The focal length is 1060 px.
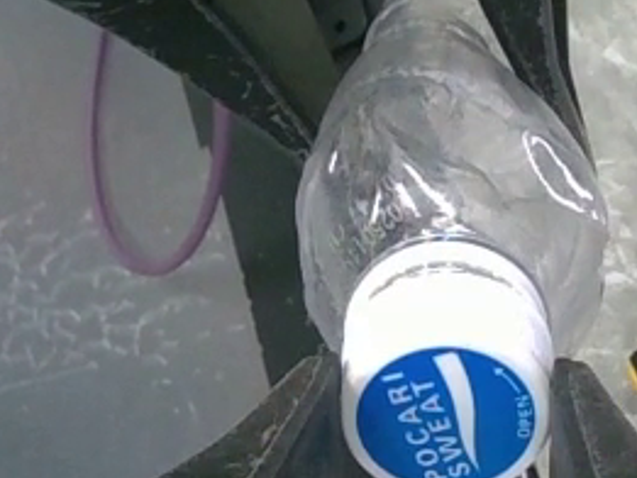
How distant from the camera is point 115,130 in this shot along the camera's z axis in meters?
0.62

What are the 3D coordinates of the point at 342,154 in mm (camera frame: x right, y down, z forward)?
(5, -15, 198)

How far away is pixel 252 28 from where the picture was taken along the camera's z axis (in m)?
0.22

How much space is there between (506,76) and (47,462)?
0.47 metres

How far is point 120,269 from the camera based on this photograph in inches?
23.68

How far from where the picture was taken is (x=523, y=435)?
0.14 meters

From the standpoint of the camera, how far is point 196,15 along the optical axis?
205 mm

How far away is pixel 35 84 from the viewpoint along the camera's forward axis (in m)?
0.65

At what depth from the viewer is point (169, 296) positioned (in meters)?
0.58

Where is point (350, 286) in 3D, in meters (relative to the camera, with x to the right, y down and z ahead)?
(0.006, 0.008, 0.185)

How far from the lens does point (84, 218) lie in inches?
24.38

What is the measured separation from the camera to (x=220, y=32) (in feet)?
0.69

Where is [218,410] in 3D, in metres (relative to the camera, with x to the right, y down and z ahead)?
(-0.049, 0.089, 0.560)

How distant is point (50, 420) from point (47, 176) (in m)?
0.14

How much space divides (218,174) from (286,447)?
46.7cm

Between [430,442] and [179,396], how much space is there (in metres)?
0.46
